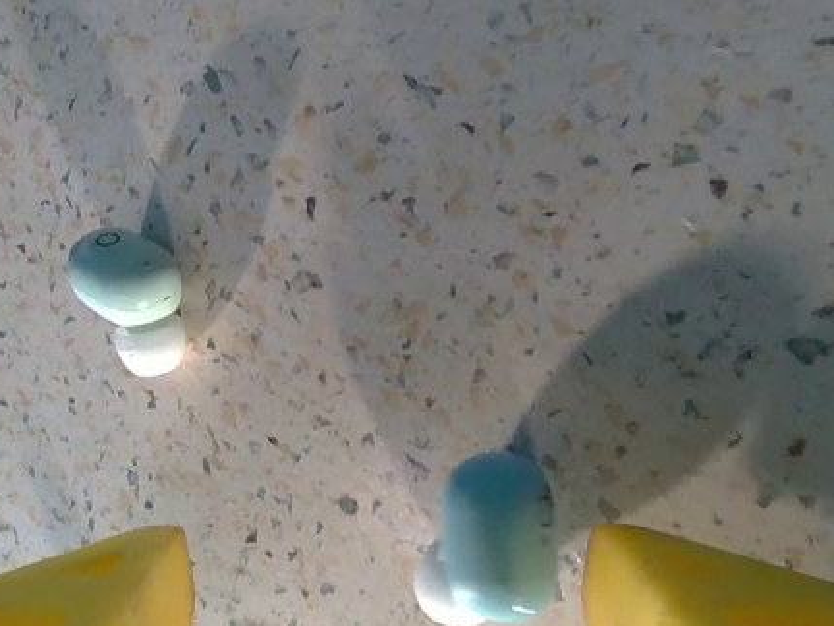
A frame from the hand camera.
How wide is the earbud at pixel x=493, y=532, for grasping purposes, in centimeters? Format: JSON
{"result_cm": 1.5}
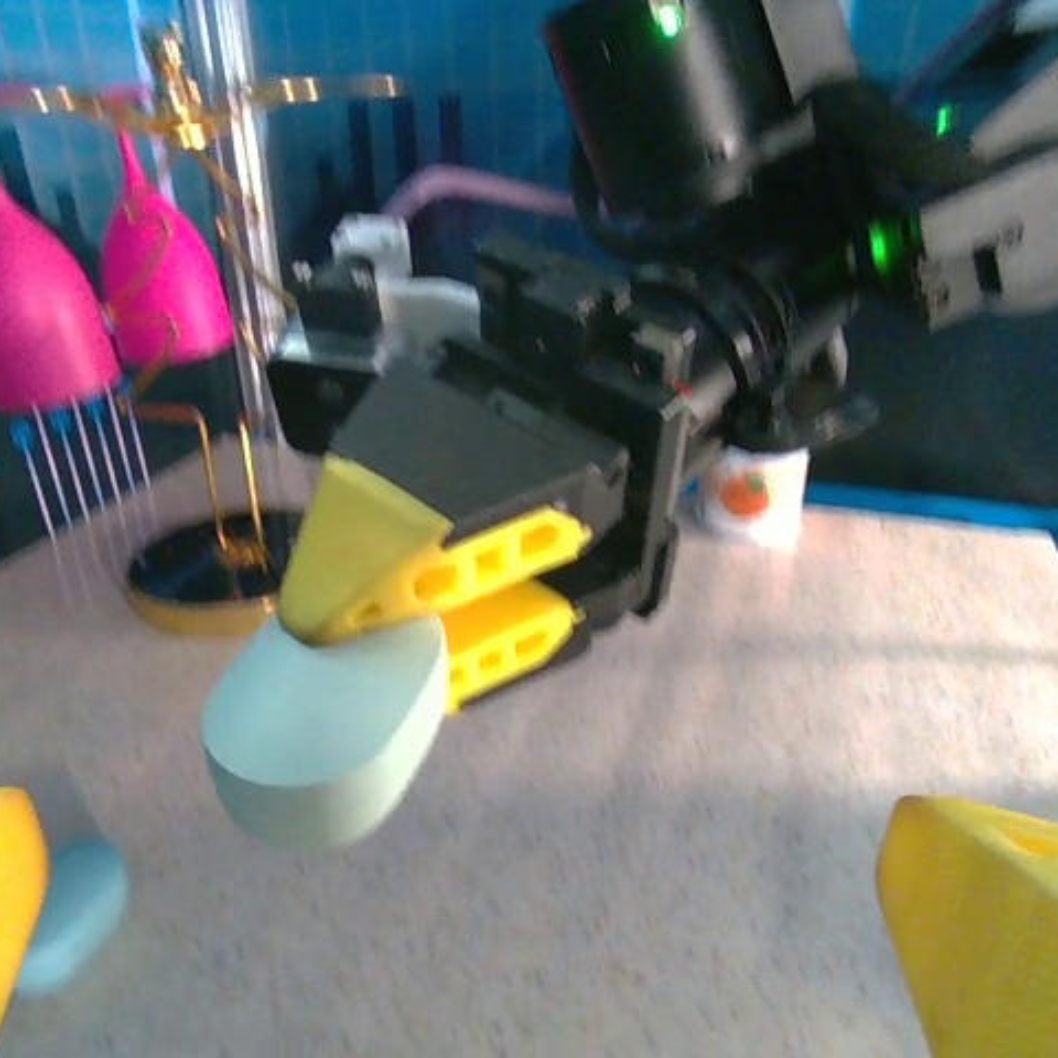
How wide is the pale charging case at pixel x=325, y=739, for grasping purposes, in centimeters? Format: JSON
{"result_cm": 4.4}
